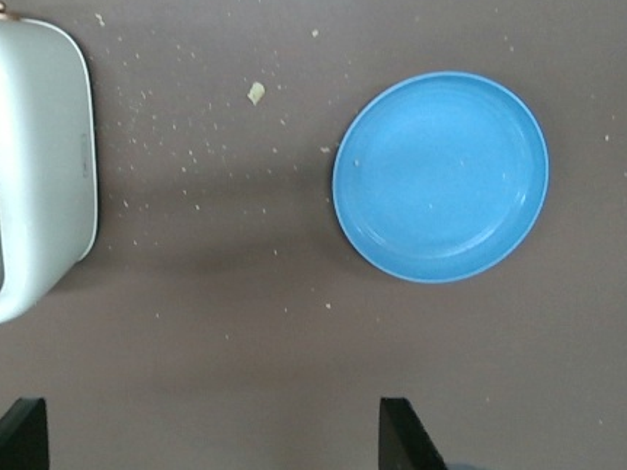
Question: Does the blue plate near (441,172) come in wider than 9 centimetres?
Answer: yes

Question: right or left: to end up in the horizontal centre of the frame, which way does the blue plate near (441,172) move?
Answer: left

